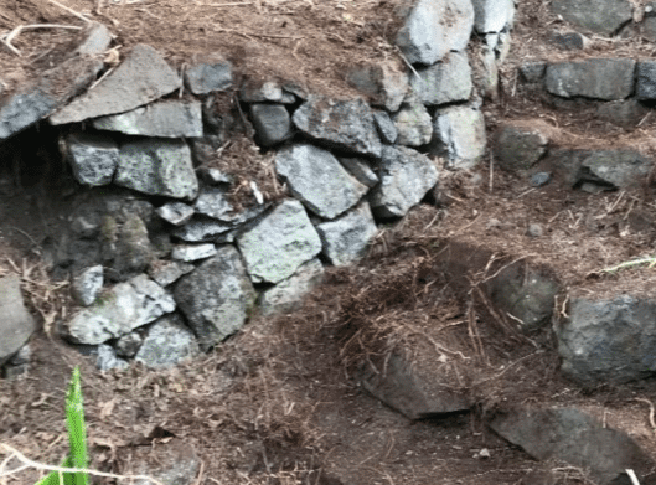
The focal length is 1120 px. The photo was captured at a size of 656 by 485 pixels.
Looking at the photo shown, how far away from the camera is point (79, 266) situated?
357 centimetres

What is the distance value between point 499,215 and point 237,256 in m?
0.95

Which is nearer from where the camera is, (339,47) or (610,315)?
(610,315)

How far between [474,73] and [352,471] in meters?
1.78

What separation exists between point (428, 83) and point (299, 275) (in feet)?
2.90

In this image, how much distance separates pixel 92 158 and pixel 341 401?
1.07 m

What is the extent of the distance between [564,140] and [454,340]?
1.06 metres

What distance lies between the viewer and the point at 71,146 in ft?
11.4

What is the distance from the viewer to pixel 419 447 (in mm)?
3333

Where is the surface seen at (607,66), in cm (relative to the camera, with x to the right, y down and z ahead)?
(111, -70, 437)

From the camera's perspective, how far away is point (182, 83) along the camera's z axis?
11.8ft

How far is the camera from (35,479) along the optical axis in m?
3.12

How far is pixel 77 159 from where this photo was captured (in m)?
3.47

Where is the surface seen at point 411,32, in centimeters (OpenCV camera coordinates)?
(30, -76, 405)

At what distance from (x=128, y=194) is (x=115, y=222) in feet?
0.31

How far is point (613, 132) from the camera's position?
421 cm

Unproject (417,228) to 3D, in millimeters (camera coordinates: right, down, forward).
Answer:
(318, -48, 3993)

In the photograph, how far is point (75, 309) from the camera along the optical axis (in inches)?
139

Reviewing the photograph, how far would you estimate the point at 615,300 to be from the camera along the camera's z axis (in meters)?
3.24

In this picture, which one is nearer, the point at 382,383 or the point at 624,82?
the point at 382,383
